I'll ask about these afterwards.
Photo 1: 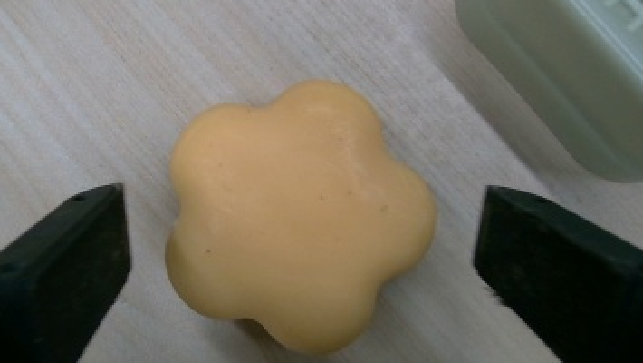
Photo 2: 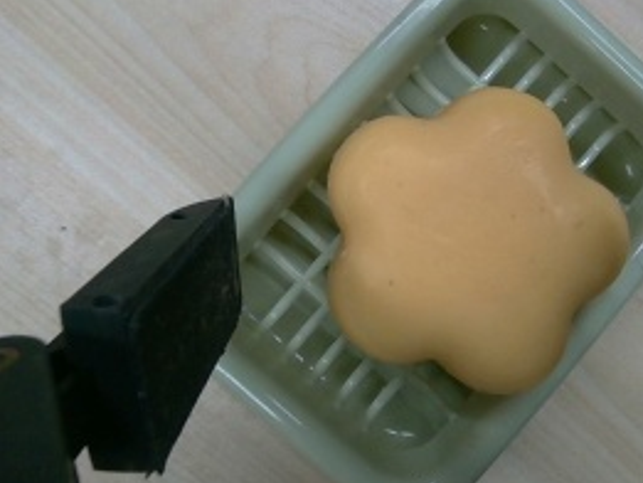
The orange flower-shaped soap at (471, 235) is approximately 2.4 inches in width.
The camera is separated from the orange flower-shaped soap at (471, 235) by 4.1 inches.
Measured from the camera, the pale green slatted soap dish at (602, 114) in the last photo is 5.6 inches away.
